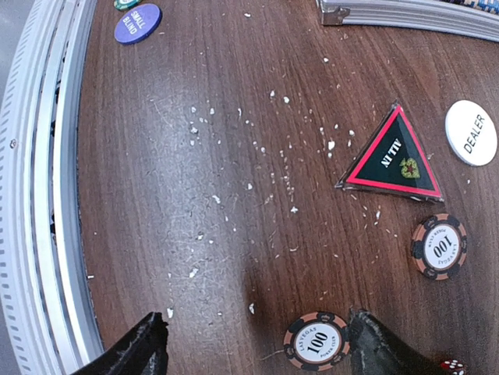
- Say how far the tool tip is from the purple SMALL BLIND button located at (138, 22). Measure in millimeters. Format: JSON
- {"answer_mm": 243}
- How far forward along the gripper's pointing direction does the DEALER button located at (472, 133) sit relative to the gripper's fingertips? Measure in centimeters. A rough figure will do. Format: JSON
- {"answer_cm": 8}
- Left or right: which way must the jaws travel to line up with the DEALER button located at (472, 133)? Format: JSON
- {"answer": "right"}
